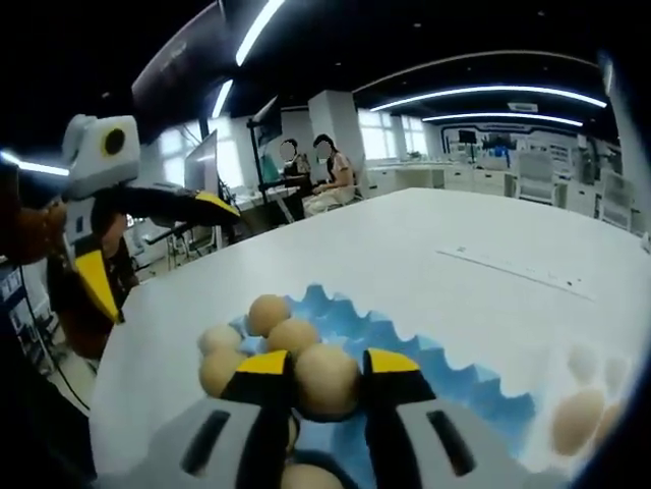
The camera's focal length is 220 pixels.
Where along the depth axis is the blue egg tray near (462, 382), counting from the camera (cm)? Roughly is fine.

10 centimeters

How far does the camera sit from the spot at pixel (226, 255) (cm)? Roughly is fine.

49 centimeters

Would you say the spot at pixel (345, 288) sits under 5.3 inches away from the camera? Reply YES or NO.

NO

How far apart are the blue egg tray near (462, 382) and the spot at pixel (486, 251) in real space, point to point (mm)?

268 millimeters

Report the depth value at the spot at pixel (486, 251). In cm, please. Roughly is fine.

28 centimeters

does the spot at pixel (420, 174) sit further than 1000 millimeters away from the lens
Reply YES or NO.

YES

